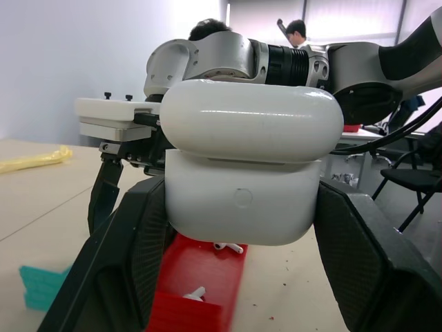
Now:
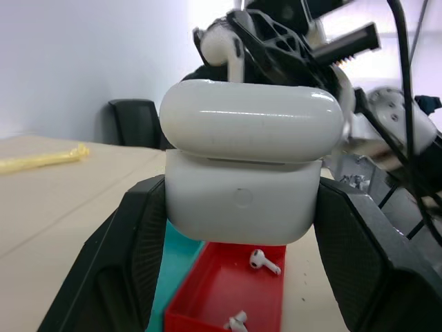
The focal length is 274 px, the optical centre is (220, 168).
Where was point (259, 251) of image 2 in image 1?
hidden
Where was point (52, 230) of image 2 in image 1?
[29, 229]
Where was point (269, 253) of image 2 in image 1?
hidden
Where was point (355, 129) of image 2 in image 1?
hidden
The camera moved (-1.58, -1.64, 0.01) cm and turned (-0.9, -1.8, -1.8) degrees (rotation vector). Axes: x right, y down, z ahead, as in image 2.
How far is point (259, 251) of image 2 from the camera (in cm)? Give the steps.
Match in image 1: hidden, so can't triangulate
Depth by eye ≈ 32.9 cm
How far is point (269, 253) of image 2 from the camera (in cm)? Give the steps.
Match in image 1: hidden, so can't triangulate
Depth by eye ≈ 33.9 cm
